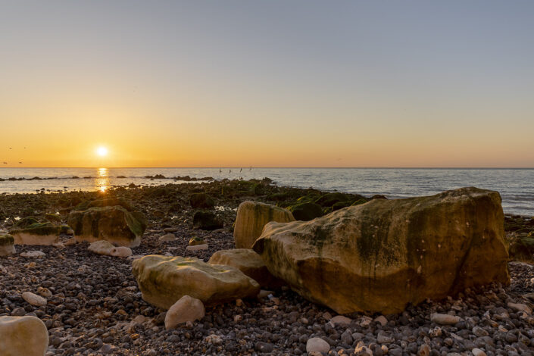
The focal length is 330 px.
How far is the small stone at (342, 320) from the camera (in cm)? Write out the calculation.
Opposite edges: (330, 320), (351, 323)
Physical span ≈ 30.4 cm
Span in the image = √((351 − 330)² + (323 − 320)²) = 21 px
Distance from the camera = focal length × physical span ÷ span in the image = 330 × 30.4 ÷ 21 = 477.7 cm
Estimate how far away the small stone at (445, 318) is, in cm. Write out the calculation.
Opposite edges: (430, 317), (459, 321)
Physical span ≈ 39.3 cm
Span in the image = √((459 − 430)² + (321 − 317)²) = 29 px
Distance from the camera = focal length × physical span ÷ span in the image = 330 × 39.3 ÷ 29 = 447.2 cm
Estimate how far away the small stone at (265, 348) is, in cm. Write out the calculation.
Opposite edges: (254, 345), (273, 349)
Physical span ≈ 22.9 cm
Span in the image = √((273 − 254)² + (349 − 345)²) = 19 px
Distance from the camera = focal length × physical span ÷ span in the image = 330 × 22.9 ÷ 19 = 397.7 cm
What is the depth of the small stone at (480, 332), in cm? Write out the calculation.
Opposite edges: (472, 328), (488, 335)
Physical span ≈ 21.4 cm
Span in the image = √((488 − 472)² + (335 − 328)²) = 17 px
Distance from the camera = focal length × physical span ÷ span in the image = 330 × 21.4 ÷ 17 = 415.4 cm
